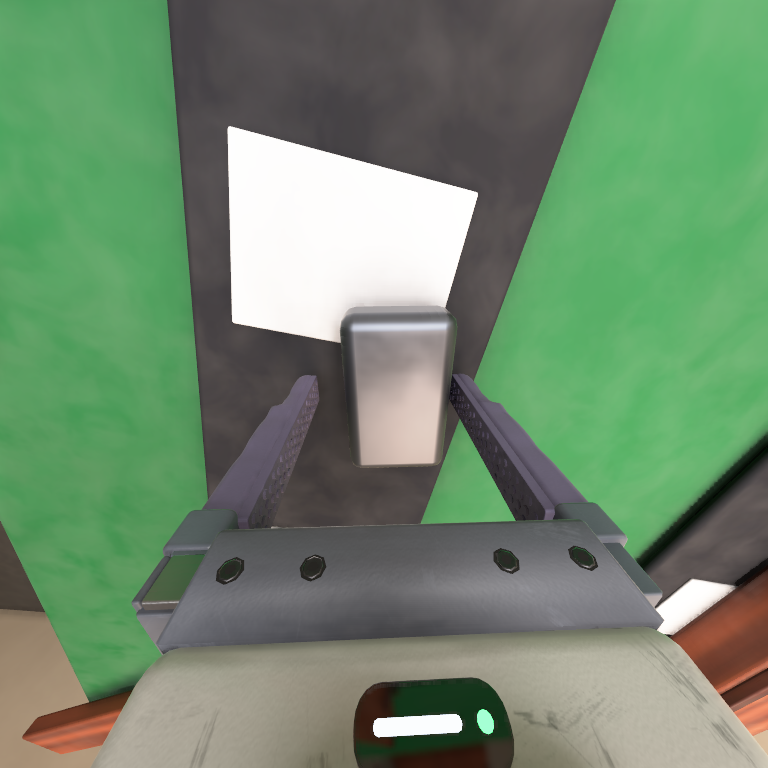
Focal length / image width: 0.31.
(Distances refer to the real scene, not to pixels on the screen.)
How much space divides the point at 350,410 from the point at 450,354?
0.062 m

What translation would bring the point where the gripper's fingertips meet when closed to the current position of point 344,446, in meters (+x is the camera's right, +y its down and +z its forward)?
(-0.029, 0.044, 0.032)

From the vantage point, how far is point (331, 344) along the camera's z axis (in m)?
0.167

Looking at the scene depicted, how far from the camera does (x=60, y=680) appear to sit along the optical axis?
1302 millimetres

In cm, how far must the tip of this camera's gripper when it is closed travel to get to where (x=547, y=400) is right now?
13.2

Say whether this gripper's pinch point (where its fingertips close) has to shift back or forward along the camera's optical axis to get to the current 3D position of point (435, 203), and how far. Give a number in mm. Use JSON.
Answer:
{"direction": "back", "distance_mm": 32}

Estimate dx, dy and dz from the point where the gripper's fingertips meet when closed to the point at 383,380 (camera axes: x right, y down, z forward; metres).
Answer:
(-0.001, -0.004, -0.025)

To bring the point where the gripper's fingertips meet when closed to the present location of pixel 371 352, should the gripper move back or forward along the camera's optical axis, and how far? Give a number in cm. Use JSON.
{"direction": "back", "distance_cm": 3.3}

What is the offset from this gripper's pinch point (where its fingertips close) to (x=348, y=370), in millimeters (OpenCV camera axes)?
(-19, -9, -27)

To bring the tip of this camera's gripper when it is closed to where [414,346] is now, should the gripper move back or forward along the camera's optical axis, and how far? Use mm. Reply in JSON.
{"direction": "back", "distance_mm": 34}

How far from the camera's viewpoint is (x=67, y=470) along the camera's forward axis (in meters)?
0.219

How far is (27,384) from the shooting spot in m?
0.188

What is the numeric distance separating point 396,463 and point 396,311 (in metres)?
0.092

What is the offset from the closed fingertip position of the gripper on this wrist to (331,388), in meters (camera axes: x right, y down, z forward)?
(-0.035, 0.001, 0.012)

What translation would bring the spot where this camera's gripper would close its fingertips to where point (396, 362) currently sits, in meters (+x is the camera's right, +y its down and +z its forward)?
(0.006, -0.013, -0.030)

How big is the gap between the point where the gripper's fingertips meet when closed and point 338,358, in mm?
34

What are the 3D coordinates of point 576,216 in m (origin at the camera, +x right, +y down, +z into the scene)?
(0.111, -0.097, 0.157)

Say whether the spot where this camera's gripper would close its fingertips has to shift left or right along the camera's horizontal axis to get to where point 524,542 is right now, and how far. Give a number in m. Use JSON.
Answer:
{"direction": "right", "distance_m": 0.028}

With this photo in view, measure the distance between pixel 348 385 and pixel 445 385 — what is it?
0.052 meters

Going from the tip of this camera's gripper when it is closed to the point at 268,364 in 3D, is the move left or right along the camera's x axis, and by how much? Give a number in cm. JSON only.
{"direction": "left", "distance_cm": 7.3}
